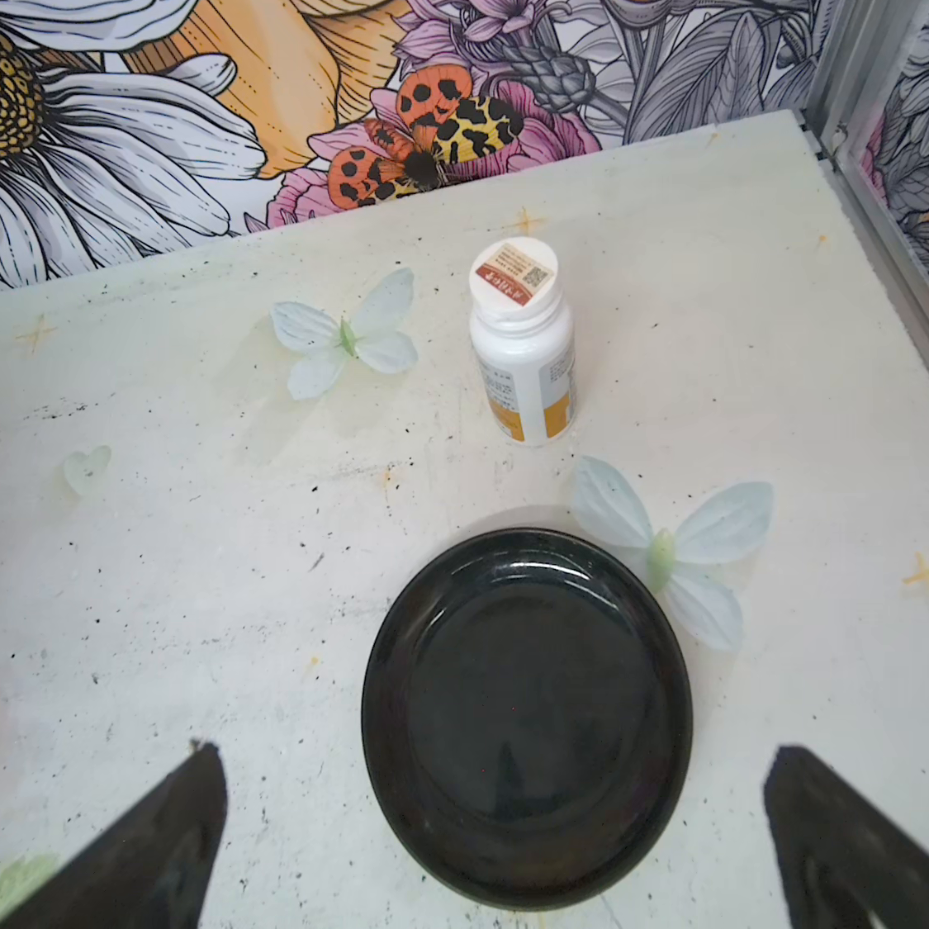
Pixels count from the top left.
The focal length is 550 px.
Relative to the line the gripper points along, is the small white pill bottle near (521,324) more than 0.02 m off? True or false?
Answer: true
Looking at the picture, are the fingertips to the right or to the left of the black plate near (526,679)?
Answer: left
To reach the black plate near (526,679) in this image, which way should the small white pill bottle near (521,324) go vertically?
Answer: down
